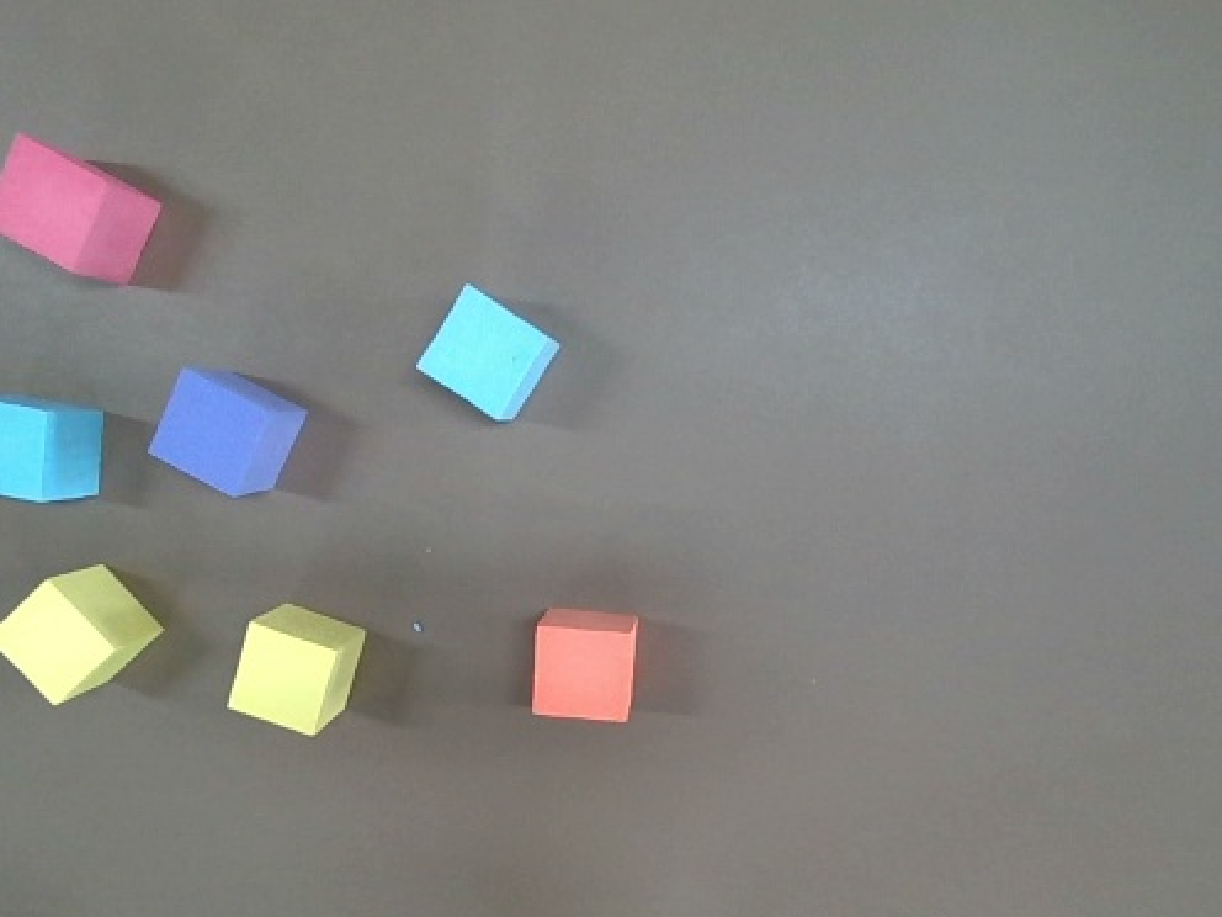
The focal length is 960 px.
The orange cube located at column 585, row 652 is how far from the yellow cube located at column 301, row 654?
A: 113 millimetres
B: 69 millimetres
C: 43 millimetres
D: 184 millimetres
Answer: D: 184 millimetres
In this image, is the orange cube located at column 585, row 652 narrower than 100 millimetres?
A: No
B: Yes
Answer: B: Yes
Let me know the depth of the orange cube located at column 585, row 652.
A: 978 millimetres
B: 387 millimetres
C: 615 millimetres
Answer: C: 615 millimetres
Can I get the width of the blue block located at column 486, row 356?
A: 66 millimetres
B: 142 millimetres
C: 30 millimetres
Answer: A: 66 millimetres
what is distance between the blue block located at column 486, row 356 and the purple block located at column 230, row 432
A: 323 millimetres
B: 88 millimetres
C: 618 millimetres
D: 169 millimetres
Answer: D: 169 millimetres
